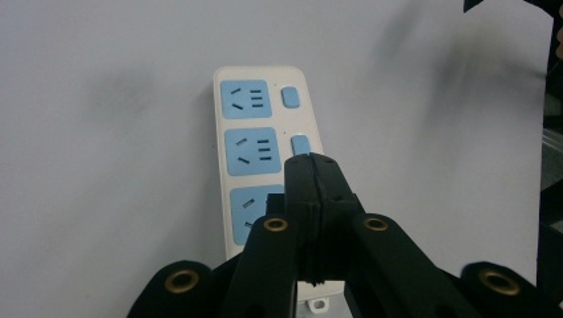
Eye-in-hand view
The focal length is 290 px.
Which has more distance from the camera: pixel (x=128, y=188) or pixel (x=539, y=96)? That's pixel (x=539, y=96).
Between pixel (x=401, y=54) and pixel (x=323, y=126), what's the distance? My estimate is 13 centimeters.
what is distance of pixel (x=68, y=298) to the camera Looks like 16 centimeters.
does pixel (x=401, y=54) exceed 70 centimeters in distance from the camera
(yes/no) No.
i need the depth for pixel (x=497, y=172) Approximately 25 centimeters.
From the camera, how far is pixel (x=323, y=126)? 24 centimeters from the camera.
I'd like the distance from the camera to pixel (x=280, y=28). Approximately 29 centimeters.
